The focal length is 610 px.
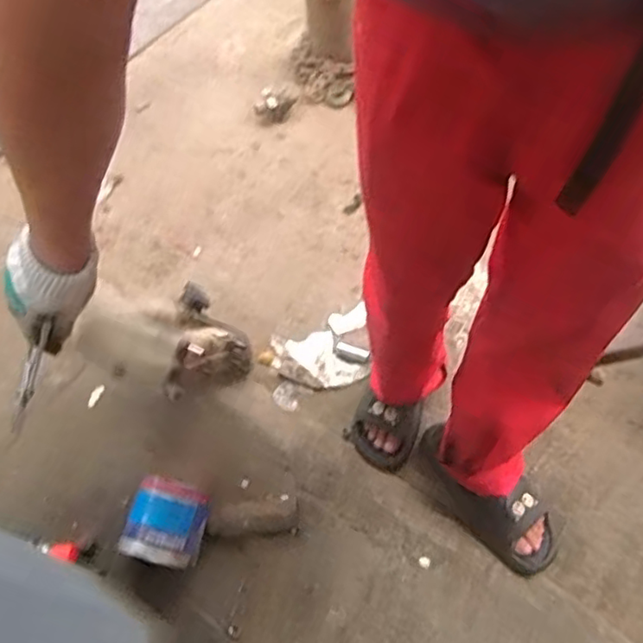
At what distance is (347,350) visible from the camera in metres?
1.21

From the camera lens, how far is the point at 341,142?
148.3 centimetres

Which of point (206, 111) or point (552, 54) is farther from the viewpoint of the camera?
point (206, 111)

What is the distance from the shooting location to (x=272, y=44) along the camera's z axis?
5.776ft

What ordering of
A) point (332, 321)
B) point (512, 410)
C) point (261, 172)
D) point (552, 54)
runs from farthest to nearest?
point (261, 172), point (332, 321), point (512, 410), point (552, 54)

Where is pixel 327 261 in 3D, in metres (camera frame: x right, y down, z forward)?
(0.012, -0.132, 1.334)

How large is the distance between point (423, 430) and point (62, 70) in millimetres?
879

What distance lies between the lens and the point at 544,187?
0.65 metres

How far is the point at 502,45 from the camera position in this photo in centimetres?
49.3

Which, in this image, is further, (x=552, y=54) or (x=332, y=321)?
(x=332, y=321)

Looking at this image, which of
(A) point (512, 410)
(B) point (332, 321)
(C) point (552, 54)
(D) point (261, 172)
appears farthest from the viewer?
(D) point (261, 172)

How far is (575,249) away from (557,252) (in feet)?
0.07

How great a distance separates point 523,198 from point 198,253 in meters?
0.85

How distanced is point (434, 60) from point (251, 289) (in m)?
0.84

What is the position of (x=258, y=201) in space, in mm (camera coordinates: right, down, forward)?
(-148, -283, 1441)

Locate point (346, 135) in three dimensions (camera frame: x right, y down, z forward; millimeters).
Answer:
(61, -459, 1499)

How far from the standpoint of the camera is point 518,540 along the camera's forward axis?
3.127 feet

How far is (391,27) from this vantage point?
505mm

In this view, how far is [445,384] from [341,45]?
943 mm

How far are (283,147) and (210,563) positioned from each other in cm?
99.4

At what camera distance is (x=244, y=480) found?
1046 mm

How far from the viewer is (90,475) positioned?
1.08 m

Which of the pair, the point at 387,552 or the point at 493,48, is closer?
the point at 493,48
